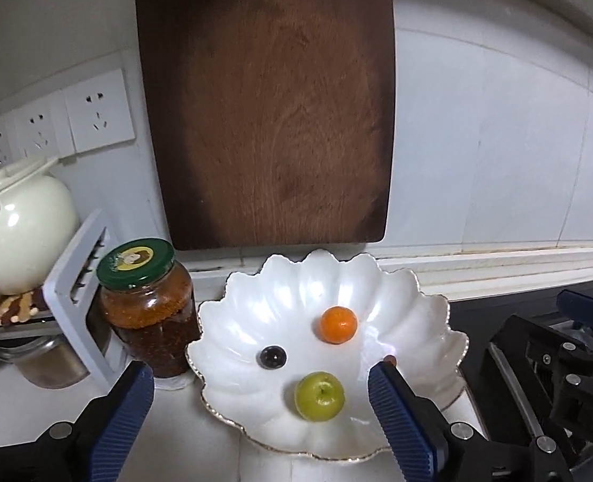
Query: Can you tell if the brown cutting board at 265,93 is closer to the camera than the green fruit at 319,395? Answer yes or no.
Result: no
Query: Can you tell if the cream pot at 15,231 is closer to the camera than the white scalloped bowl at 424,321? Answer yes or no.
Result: yes
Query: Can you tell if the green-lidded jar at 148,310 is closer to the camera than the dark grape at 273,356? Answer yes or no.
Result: yes
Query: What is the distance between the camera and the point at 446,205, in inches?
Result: The depth is 16.9 inches.
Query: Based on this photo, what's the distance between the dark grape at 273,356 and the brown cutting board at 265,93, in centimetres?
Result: Close to 27.5 centimetres.
